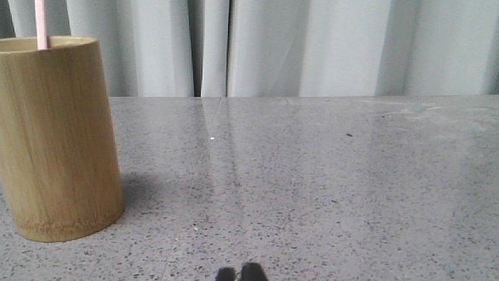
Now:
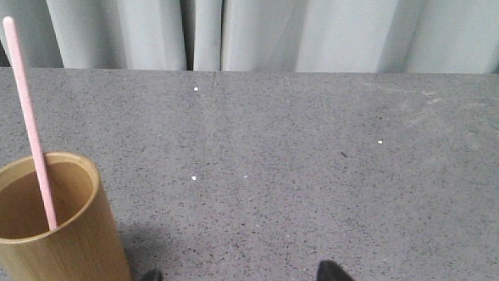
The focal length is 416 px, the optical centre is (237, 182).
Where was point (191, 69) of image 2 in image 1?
[198, 95]
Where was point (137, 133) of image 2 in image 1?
[142, 126]
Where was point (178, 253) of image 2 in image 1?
[176, 189]
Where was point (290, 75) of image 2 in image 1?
[293, 98]
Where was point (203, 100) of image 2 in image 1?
[208, 110]
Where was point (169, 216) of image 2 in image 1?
[168, 168]
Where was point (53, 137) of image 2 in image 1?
hidden
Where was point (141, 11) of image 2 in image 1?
[155, 40]
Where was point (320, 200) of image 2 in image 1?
[327, 159]
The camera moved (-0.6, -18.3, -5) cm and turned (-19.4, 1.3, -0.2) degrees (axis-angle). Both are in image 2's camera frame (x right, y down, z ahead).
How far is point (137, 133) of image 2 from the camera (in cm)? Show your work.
In image 1: (142, 126)
Lens distortion: small
Corrected for the turn = (142, 126) rotated by (19.4, -1.3, 0.2) degrees = (121, -32)
Parallax in y = -32 - 133 = -165 px
Pixels from centre = -32 - 182 = -214 px
Depth = (focal length · move down - pixels from centre · move ahead) / parallax = (416 · (-18.3) - (-214) · (-5)) / (-165) = (-7612.8 - 1070) / (-165) = -8682.8 / (-165) = 52.6 cm
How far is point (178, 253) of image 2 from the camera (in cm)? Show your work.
In image 1: (176, 189)
Lens distortion: small
Corrected for the turn = (176, 189) rotated by (19.4, -1.3, 0.2) degrees = (163, 43)
Parallax in y = 43 - 253 = -210 px
Pixels from centre = 43 - 182 = -139 px
Depth = (focal length · move down - pixels from centre · move ahead) / parallax = (416 · (-18.3) - (-139) · (-5)) / (-210) = (-7612.8 - 695) / (-210) = -8307.8 / (-210) = 39.6 cm
